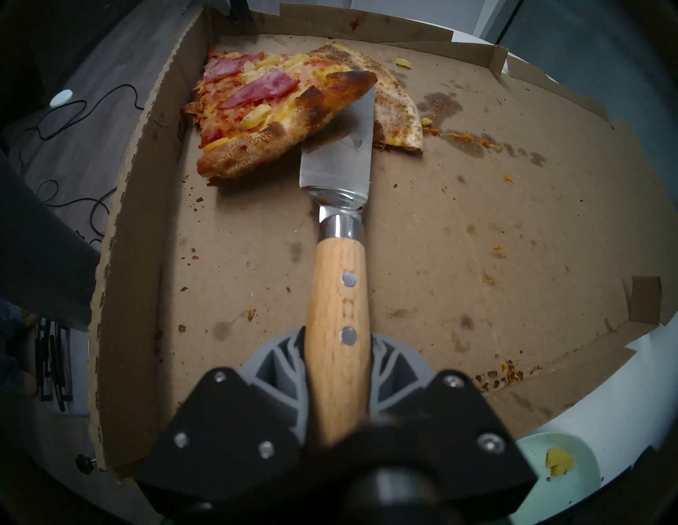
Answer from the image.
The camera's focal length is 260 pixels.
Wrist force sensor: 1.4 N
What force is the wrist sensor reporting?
The wrist sensor is reporting 1.4 N.
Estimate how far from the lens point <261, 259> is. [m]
0.155
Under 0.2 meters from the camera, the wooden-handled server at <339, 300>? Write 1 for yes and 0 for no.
1
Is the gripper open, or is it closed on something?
The gripper is closed around a wooden handle.
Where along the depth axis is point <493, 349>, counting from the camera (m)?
0.157
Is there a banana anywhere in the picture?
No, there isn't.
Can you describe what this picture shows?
A gripper holds a wooden-handled metal server beside leftover pizza in an open cardboard box.
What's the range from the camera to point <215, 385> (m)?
0.073
